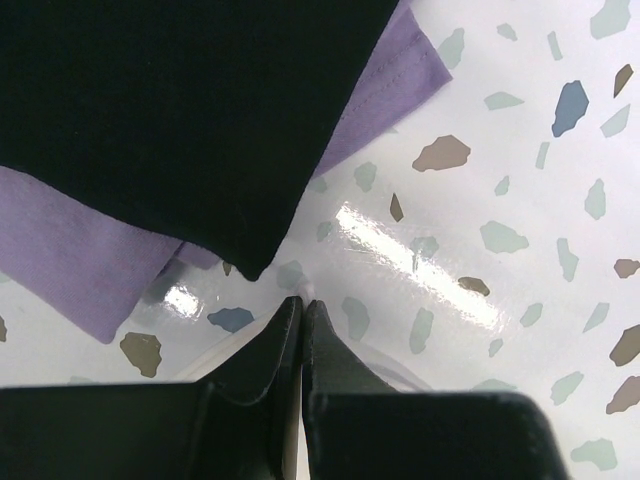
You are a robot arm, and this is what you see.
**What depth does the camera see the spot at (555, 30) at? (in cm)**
14.6 centimeters

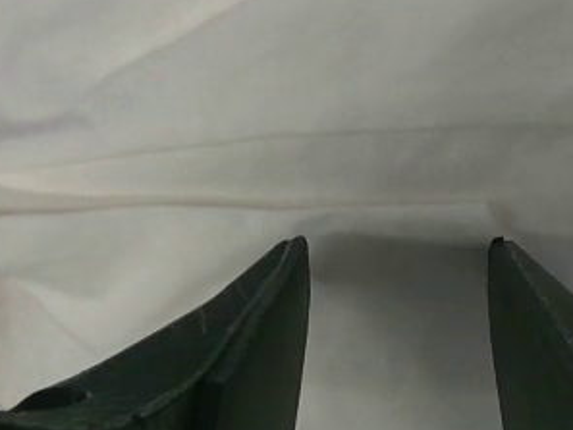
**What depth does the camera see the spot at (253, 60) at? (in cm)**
16.2 centimeters

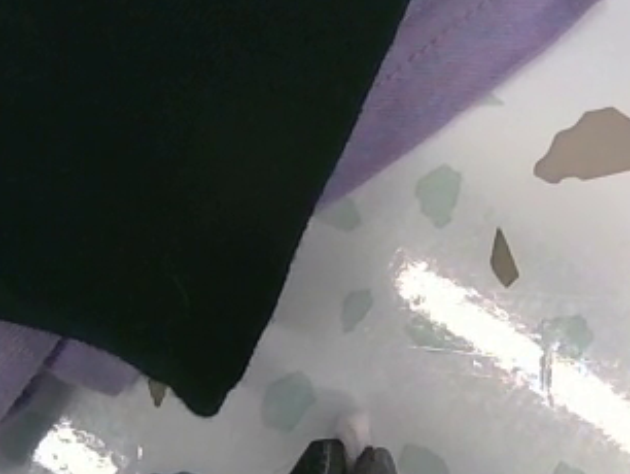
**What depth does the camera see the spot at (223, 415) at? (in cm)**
15.1 centimeters

